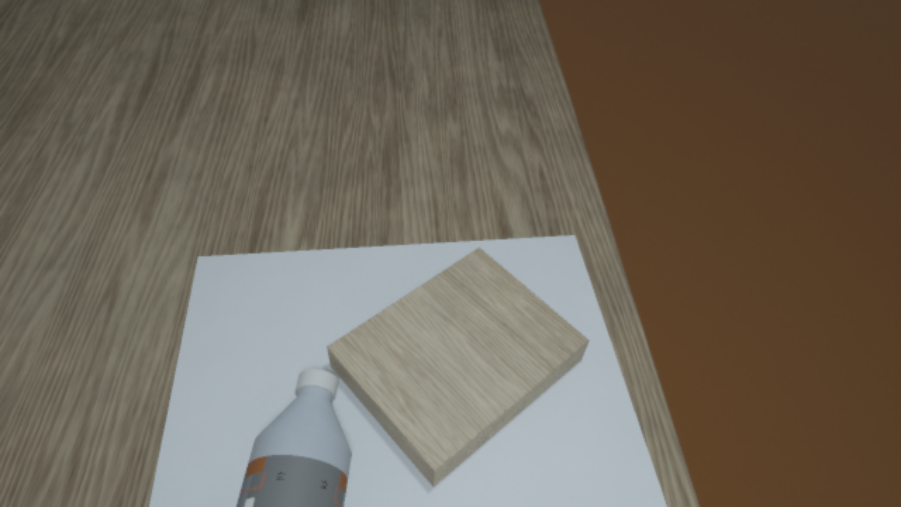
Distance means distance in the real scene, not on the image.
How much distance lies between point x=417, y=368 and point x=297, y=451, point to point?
11.6 cm
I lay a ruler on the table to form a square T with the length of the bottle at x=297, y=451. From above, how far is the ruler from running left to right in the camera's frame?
0 deg
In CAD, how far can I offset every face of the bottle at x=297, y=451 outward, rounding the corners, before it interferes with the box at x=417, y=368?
1.1 cm
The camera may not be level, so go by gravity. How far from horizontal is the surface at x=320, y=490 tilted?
40 deg
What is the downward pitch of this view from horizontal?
49 deg
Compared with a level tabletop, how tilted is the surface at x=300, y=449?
10 deg
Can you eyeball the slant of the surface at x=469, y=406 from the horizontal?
0 deg
